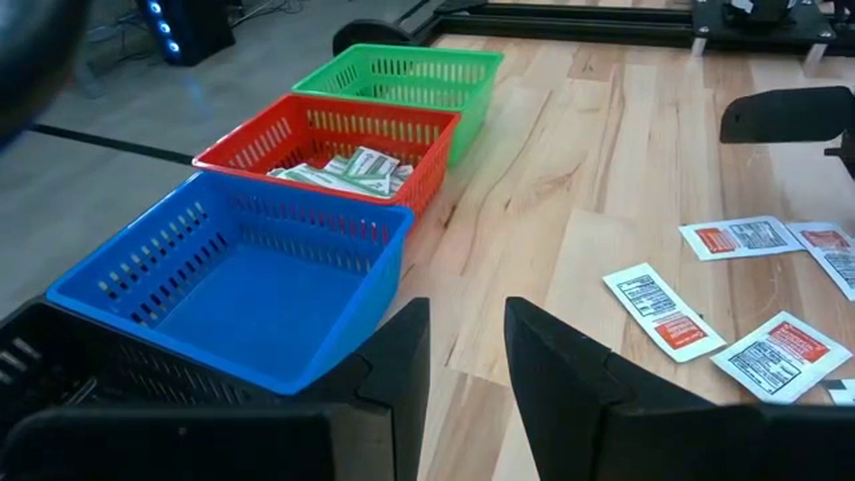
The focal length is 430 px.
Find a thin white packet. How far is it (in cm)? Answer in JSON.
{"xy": [672, 322], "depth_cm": 23.2}
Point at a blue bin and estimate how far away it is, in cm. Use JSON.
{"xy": [247, 274], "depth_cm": 28.0}
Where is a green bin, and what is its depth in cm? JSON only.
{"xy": [441, 79], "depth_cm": 40.6}
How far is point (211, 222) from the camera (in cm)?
28.2
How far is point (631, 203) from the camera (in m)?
0.305
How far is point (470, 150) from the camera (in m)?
0.372
